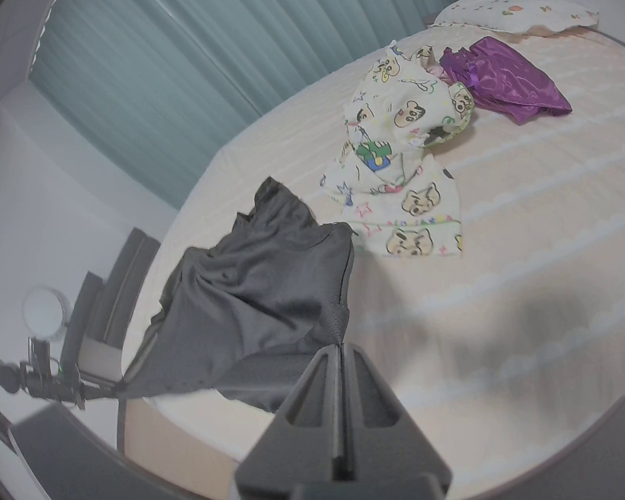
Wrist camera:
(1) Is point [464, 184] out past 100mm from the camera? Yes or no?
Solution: Yes.
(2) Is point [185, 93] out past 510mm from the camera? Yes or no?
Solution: Yes.
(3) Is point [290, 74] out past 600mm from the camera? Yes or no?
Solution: Yes.
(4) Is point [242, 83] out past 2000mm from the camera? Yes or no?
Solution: No.
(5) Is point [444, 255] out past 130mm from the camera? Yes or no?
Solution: Yes.
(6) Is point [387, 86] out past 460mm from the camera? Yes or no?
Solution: No.
